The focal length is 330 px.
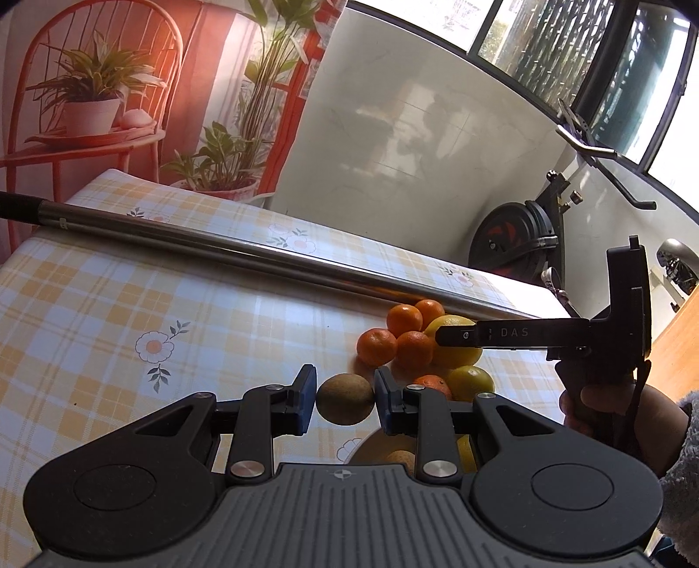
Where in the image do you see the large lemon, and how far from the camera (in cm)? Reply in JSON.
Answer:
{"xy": [455, 363], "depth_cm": 30.1}

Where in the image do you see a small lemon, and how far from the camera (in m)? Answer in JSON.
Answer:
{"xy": [470, 382], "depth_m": 0.262}

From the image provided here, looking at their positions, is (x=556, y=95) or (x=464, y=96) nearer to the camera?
(x=464, y=96)

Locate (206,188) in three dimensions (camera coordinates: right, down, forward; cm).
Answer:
(-41.9, -32.8, 90.0)

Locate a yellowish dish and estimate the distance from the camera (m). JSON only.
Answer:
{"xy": [371, 448], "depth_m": 0.196}

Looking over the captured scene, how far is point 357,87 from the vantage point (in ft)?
3.65

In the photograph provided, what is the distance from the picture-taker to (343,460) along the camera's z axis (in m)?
0.21

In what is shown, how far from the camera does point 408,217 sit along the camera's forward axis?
5.086 feet

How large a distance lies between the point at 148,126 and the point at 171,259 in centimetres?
57.9

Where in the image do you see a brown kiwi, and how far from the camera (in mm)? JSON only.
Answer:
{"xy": [345, 399], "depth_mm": 135}

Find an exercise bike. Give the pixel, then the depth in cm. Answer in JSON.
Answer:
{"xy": [520, 236], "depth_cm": 120.4}

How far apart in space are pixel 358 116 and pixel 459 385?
123.7 centimetres

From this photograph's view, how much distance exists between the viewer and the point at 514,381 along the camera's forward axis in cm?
34.6

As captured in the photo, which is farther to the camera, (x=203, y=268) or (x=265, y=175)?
(x=265, y=175)

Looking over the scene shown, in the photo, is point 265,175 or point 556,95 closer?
point 265,175

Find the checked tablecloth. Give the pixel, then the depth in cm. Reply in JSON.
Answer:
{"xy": [131, 306], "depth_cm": 23.3}

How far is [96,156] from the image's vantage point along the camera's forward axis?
544 millimetres

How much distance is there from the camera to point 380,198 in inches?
57.86

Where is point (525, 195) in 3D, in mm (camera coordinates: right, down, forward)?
(950, -523, 1464)

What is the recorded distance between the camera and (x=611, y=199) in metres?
1.02

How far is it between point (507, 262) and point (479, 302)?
3.254 ft

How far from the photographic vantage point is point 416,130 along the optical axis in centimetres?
126.4

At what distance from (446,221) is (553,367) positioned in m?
1.28
